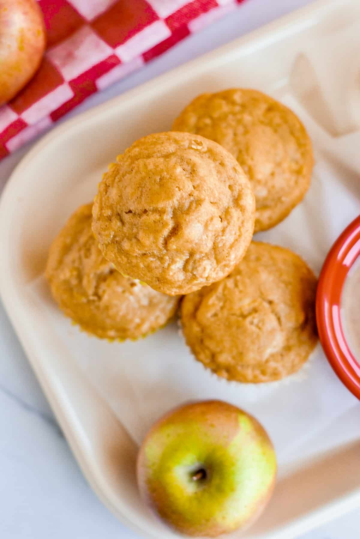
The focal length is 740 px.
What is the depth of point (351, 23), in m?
0.43
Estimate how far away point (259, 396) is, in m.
0.43
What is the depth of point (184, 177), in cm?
30.7
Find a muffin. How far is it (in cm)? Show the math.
Pixel: (175, 213)
Endpoints: (94, 213), (254, 213)
Size in the image = 254 - 94 = 160 px
Physical size ≈ 6.8 cm
Distance from the camera = focal length * physical size / size in the image = 740 * 6.8 / 160 = 31.4 cm
